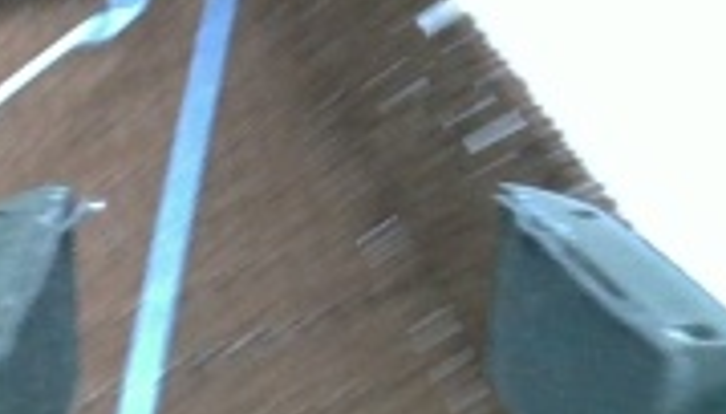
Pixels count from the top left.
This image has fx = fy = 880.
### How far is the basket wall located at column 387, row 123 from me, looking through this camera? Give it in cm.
28.2 cm

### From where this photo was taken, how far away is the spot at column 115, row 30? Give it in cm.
35.3 cm

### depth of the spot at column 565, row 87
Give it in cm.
36.5 cm

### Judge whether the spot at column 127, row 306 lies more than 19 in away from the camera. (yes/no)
no

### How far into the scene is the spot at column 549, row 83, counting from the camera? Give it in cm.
36.6 cm

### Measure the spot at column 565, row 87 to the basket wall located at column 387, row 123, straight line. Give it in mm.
111 mm

